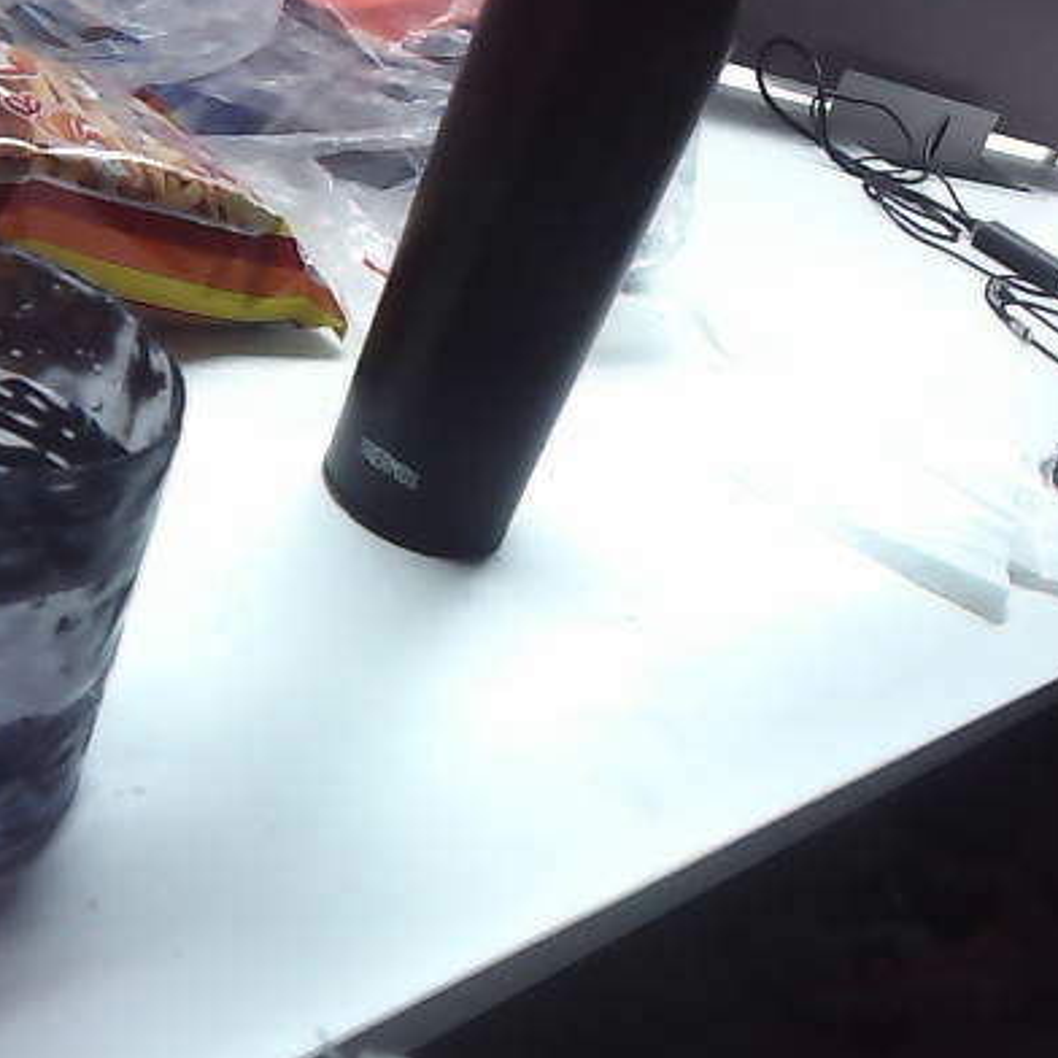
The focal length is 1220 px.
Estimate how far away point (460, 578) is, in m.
0.38
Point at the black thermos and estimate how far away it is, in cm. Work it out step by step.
Location: (535, 230)
Endpoints: (416, 197), (616, 286)
Size in the image = √((616 − 416)² + (286 − 197)²) = 219 px
Real size ≈ 6.0 cm
Depth = focal length × real size ÷ size in the image = 1220 × 6.0 ÷ 219 = 33.4 cm
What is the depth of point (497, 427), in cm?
36.2
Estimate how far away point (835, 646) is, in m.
0.45
